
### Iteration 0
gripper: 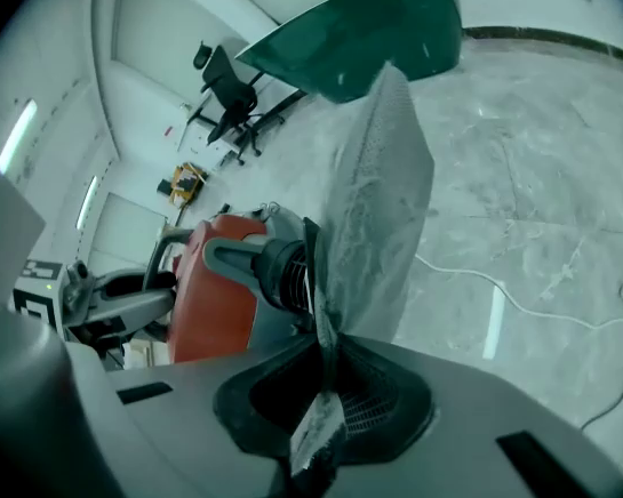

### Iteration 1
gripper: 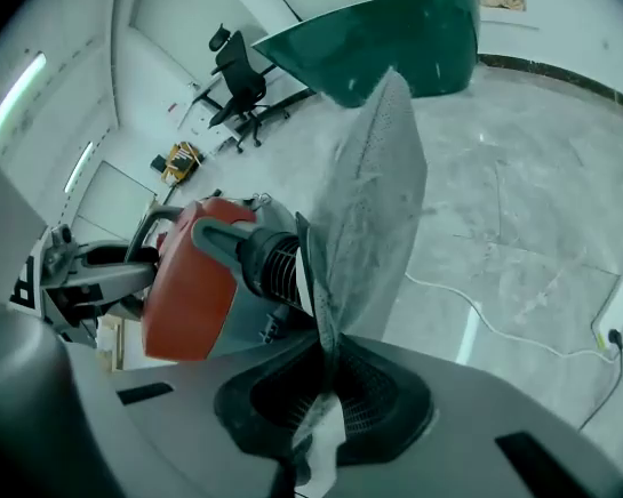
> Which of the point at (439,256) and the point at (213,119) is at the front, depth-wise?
the point at (439,256)
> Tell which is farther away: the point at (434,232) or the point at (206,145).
the point at (206,145)
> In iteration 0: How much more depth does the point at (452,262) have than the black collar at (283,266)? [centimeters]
22.1 cm
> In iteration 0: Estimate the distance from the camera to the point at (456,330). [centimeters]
28.7 cm
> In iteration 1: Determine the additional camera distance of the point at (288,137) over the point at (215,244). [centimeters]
105.1 cm
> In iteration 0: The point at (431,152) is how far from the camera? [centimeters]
45.3 cm
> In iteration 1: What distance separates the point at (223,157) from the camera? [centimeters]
212.9 cm
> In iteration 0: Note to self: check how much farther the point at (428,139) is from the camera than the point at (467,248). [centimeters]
14.6 cm
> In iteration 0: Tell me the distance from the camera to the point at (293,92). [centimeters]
140.4 cm
